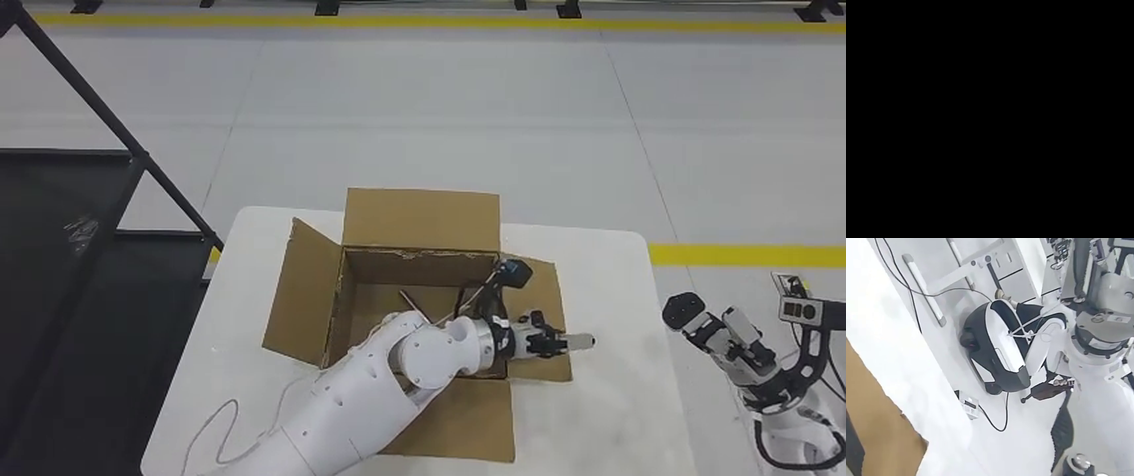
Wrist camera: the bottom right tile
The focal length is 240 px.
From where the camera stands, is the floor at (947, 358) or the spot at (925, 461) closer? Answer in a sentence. Pretty sure it's the spot at (925, 461).
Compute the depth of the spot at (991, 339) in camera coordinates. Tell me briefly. Close to 165.0cm.
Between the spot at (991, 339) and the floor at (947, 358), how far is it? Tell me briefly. About 31.9cm.
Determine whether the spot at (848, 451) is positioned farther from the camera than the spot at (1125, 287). no
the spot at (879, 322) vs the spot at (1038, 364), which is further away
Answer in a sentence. The spot at (1038, 364) sits farther back.
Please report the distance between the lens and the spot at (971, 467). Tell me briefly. Around 143.2cm.
